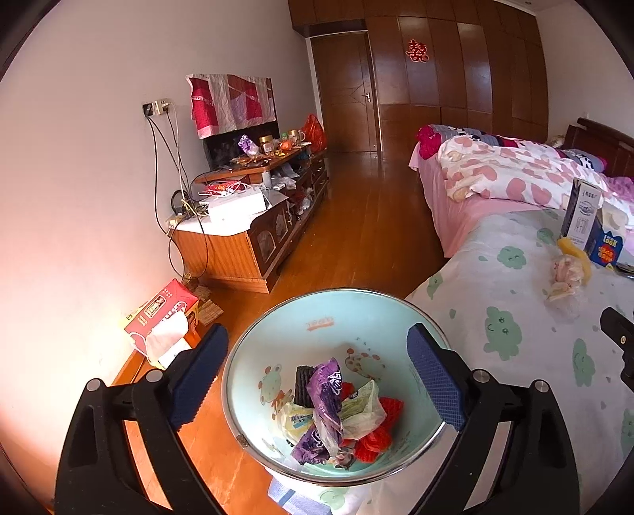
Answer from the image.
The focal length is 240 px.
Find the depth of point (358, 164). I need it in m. approximately 3.035 meters
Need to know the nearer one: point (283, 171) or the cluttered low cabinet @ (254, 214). the cluttered low cabinet @ (254, 214)
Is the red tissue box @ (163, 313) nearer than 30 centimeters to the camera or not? no
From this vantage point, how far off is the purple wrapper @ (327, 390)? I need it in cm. approximately 25.3 centimeters
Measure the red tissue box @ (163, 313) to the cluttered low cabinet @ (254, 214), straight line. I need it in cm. approximately 54.9 centimeters
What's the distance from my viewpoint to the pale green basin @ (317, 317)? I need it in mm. approximately 305 millimeters
